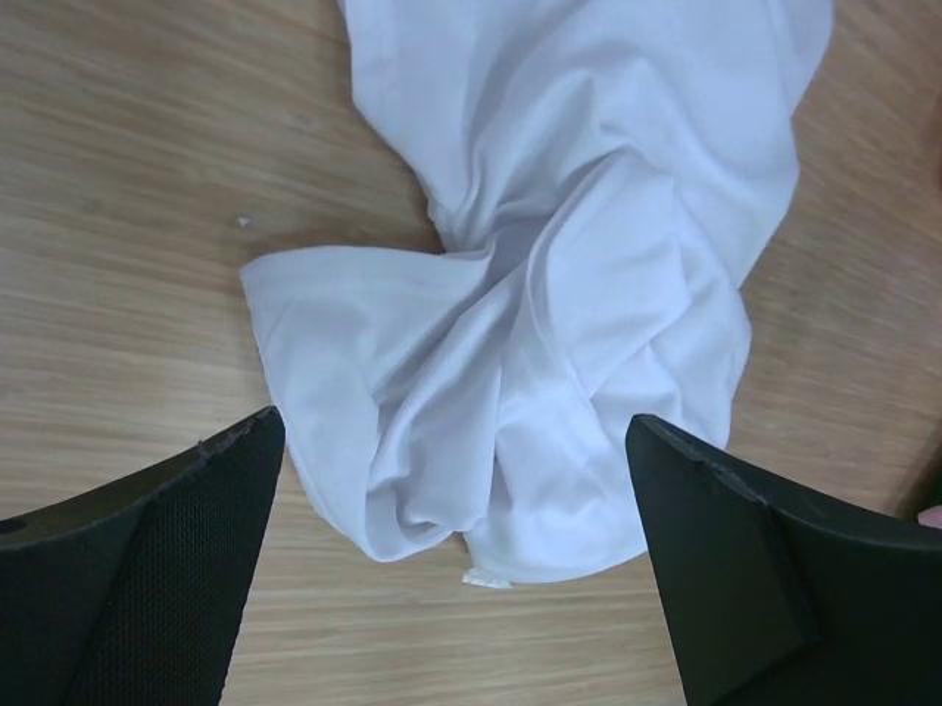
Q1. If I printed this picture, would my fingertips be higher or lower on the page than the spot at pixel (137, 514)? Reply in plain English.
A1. In the picture, the fingertips appear higher than the spot at pixel (137, 514).

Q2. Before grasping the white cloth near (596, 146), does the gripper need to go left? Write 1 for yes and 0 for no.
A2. 0

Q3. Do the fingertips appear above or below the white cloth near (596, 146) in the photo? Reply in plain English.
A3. The fingertips appear below the white cloth near (596, 146) in the photo.

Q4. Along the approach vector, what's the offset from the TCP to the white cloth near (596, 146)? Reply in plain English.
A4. The white cloth near (596, 146) lies ahead of the gripper tips, along the gripper axis, by 11.8 cm.

